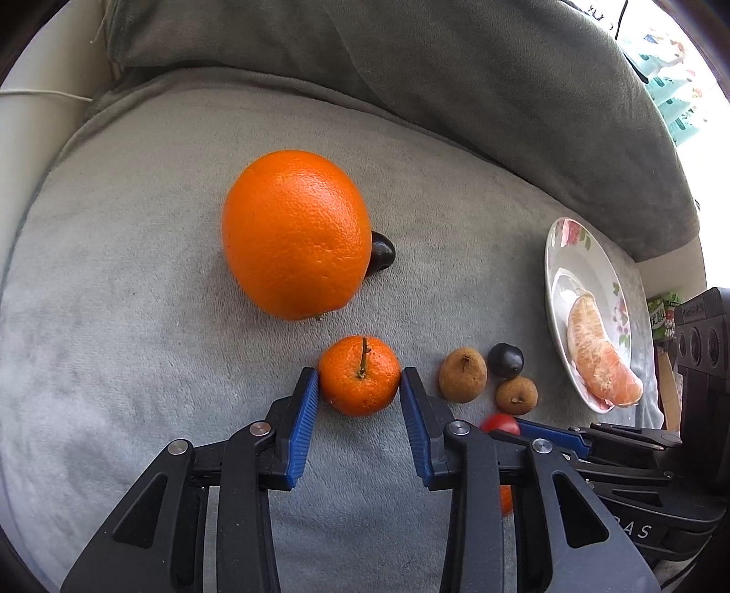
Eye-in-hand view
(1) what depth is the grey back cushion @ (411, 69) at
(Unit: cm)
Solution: 15.3 centimeters
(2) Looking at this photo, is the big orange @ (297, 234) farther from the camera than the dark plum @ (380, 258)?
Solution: No
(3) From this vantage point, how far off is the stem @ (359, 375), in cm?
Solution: 11.1 centimeters
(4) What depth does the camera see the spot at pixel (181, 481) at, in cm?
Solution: 5.2 centimeters
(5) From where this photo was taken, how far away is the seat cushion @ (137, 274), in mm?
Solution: 112 millimeters
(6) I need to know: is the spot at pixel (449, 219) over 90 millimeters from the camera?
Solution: Yes
